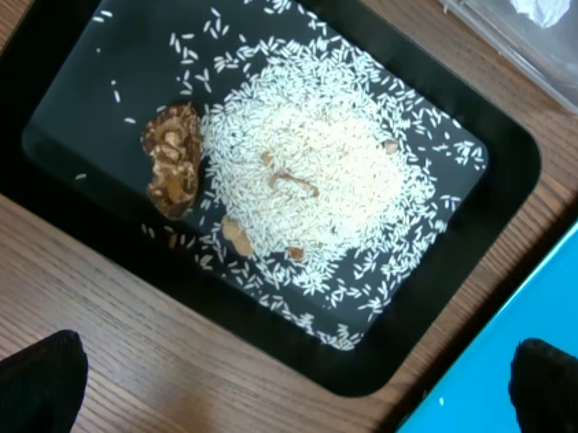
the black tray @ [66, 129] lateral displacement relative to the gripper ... Left by 13.7 centimeters
